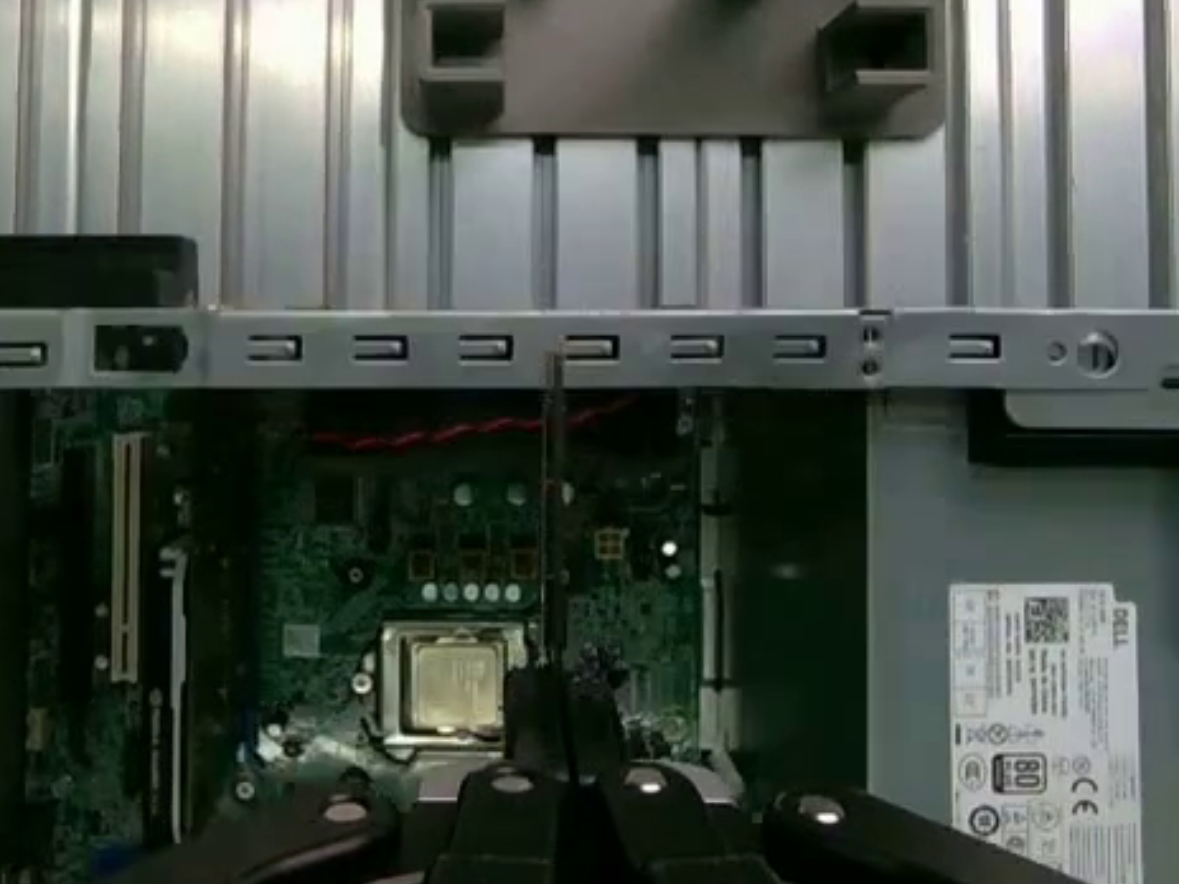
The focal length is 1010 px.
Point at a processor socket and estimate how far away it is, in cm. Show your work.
Pixel: (443, 669)
Opposite edges: (452, 621), (452, 748)
Apparent size = 748 − 621 = 127 px
Real size ≈ 4.5 cm
Distance = focal length × real size ÷ apparent size = 1010 × 4.5 ÷ 127 = 35.8 cm
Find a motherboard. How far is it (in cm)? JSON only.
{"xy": [321, 613], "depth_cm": 36.5}
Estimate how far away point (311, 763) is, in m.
0.36
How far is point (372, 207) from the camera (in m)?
0.38
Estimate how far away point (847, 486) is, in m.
0.24
